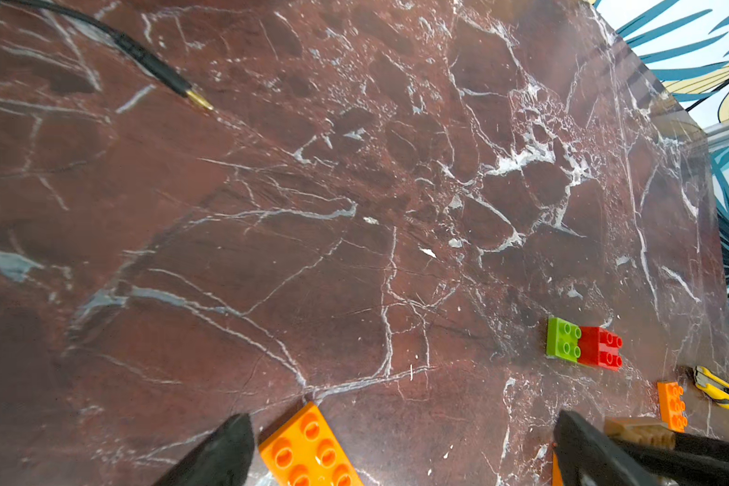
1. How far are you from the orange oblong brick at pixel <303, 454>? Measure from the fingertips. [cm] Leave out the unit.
9.4
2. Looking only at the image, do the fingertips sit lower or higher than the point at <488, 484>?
higher
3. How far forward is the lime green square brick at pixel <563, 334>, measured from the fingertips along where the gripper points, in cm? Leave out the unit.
15.6
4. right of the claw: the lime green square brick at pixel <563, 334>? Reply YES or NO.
YES
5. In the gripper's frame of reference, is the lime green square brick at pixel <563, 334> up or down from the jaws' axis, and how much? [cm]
down 10.3
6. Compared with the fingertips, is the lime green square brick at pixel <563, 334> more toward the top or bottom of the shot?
top
